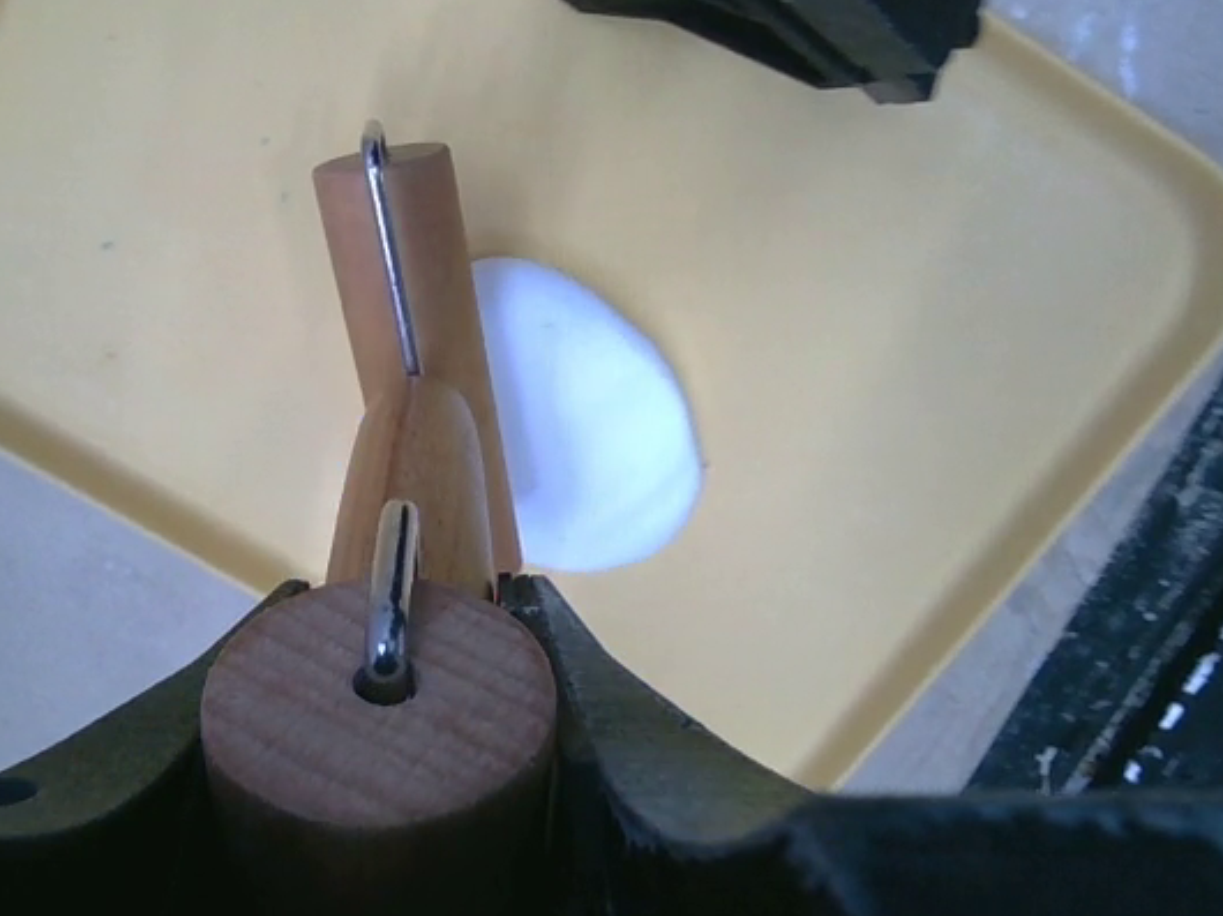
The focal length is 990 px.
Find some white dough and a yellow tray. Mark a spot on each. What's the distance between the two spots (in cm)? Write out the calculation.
White dough: at (603, 455), depth ≈ 26.2 cm
Yellow tray: at (928, 287), depth ≈ 25.0 cm
Offset in the image plane ≈ 9.2 cm
Depth offset = 26.2 - 25.0 = 1.2 cm
Total distance = √(offset in the image plane² + depth offset²) = √(9.2² + 1.2²) = 9.3 cm
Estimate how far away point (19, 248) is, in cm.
26.6
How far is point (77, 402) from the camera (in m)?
0.279
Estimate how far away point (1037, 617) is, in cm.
27.6
